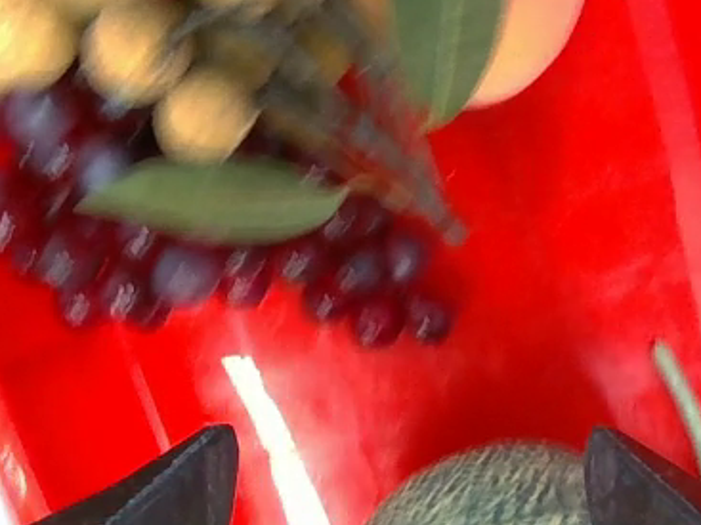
The spot at <373, 8> or the spot at <174, 432>: which one is farther away from the camera? Tell me briefly.
=> Farther: the spot at <174, 432>
need distance the spot at <48, 306> to the spot at <48, 434>
Tell me briefly.
=> roughly 1.8 inches
please estimate depth for the spot at <600, 266>
Tell me briefly.
=> Close to 10.8 inches.
How far would I have to move to get from the spot at <600, 266> to the spot at <558, 231> in a straight line? Answer in a sentence.
=> That's roughly 0.8 inches.
